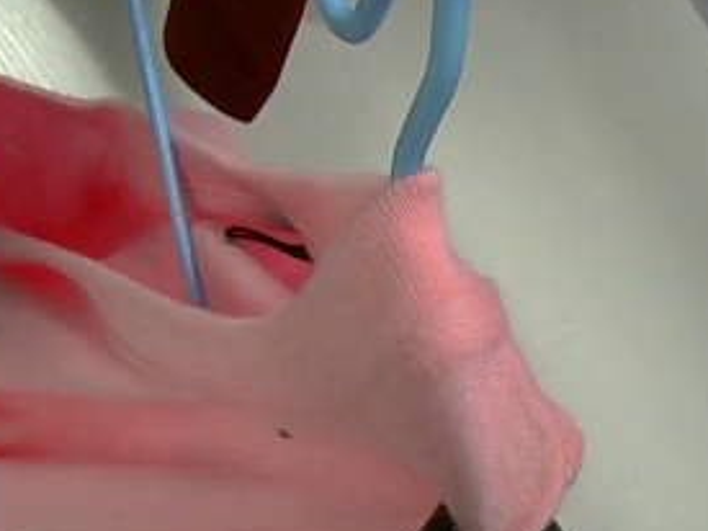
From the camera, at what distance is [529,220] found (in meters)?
0.56

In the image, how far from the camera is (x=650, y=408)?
1.874 ft

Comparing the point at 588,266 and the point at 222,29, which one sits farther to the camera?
the point at 588,266

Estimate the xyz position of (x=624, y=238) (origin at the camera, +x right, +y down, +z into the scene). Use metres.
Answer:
(0.160, -0.016, 0.590)

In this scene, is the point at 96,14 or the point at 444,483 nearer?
the point at 444,483

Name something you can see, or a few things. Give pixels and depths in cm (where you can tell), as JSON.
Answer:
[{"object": "t-shirt", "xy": [449, 318], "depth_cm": 12.0}, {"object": "thin light-blue hanger", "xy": [449, 16]}]

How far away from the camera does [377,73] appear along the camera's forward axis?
547 mm

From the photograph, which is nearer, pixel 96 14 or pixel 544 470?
pixel 544 470

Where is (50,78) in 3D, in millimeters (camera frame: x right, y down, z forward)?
(-132, -81, 479)

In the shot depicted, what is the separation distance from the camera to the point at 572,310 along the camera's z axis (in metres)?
0.56

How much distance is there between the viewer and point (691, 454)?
0.58 meters

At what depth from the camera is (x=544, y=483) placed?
0.377ft

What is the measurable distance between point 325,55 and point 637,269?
216 mm

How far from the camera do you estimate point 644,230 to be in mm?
598

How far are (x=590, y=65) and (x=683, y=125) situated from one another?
7.5 cm

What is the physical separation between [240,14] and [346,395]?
281mm

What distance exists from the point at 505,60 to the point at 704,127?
0.487 feet

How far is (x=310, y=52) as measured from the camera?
1.748ft
